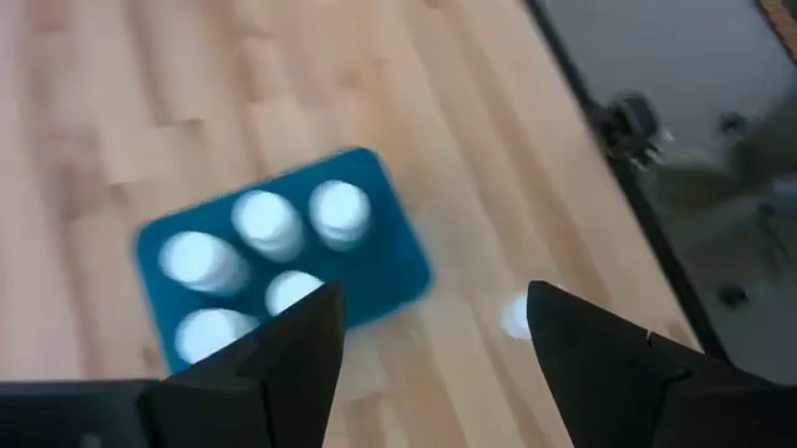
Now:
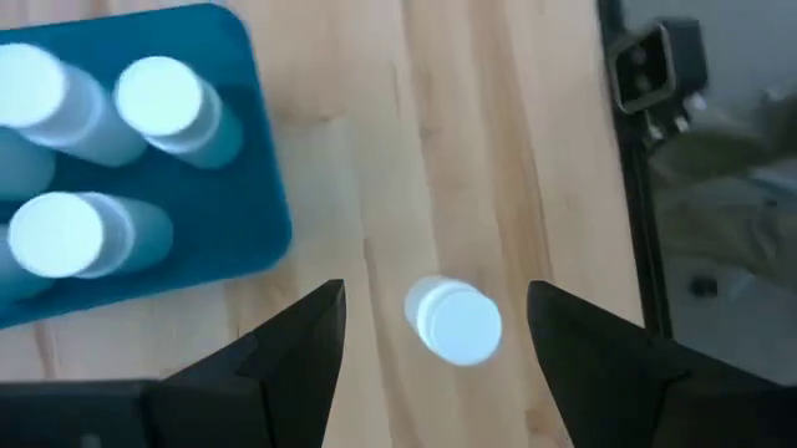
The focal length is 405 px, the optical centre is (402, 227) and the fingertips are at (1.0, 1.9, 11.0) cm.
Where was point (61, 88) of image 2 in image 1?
[281, 213]
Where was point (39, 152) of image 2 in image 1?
[243, 259]
